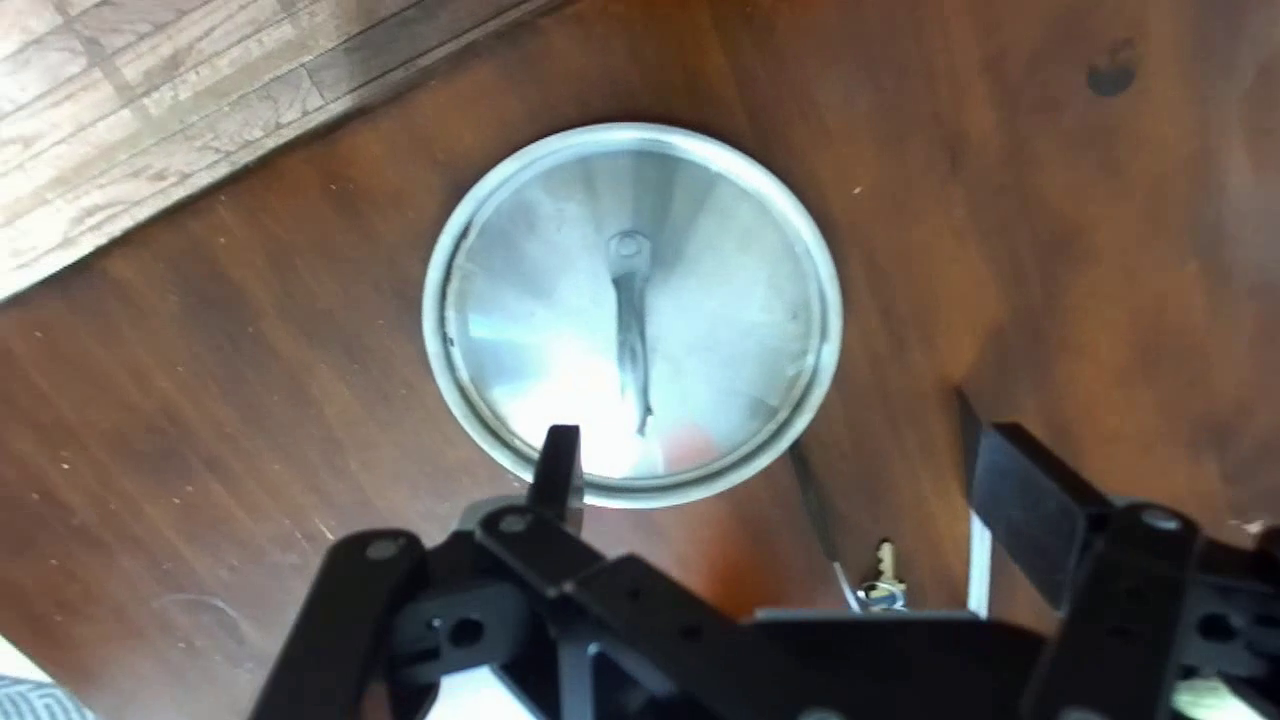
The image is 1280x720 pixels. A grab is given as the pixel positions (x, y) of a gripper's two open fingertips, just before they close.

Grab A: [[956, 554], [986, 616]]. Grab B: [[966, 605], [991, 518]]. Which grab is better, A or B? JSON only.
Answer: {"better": "B", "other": "slips"}

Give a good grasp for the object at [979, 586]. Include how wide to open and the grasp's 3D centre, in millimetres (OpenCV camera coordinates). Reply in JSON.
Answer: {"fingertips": [[945, 564], [1003, 560]], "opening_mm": 31, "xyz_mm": [183, 110, 405]}

